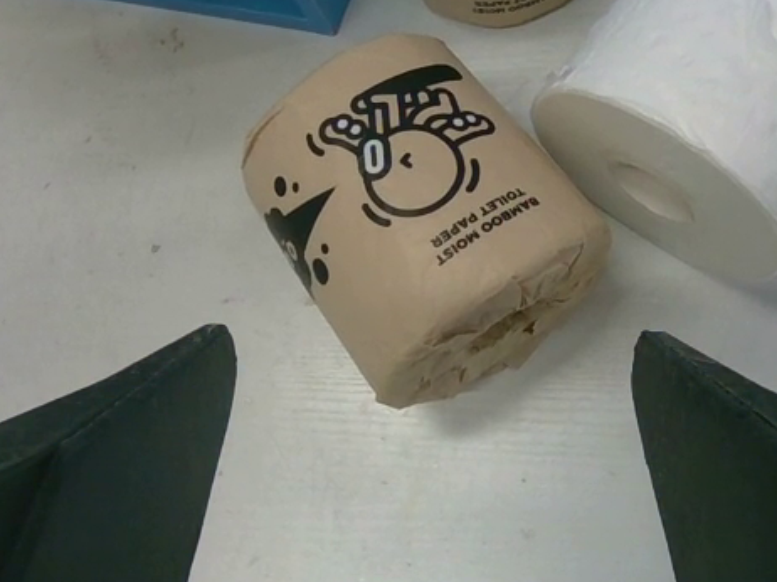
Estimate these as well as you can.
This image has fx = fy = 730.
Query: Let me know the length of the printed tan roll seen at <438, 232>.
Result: 14.4 cm.
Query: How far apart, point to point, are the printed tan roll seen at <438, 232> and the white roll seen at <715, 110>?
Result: 9.5 cm.
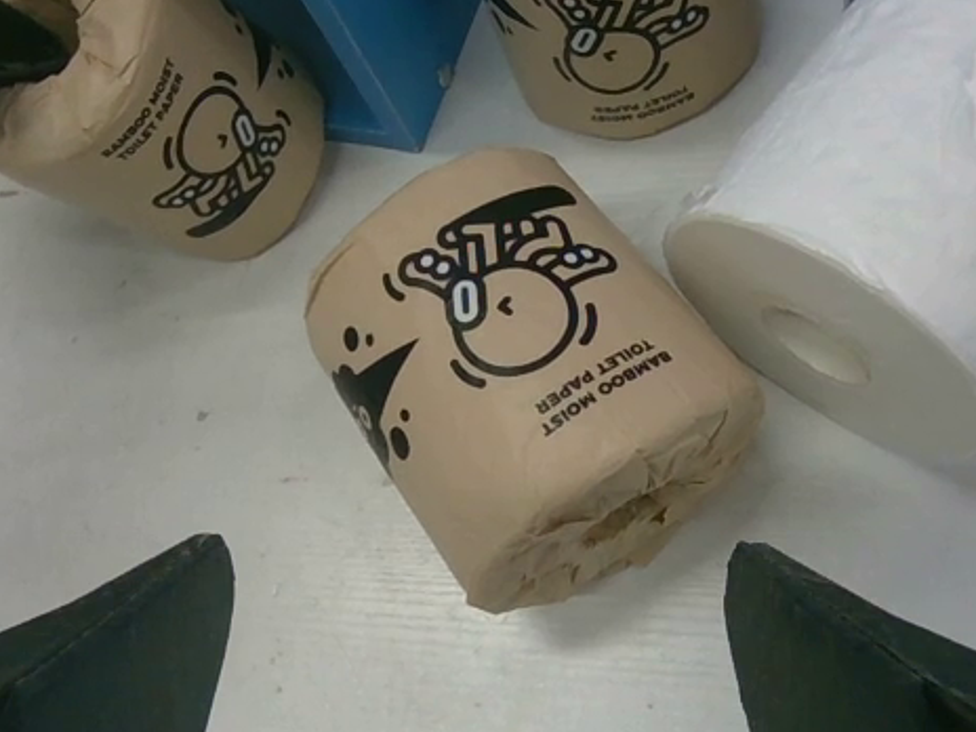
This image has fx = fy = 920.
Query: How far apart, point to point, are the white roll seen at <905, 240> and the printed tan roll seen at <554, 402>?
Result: 9.4 cm.
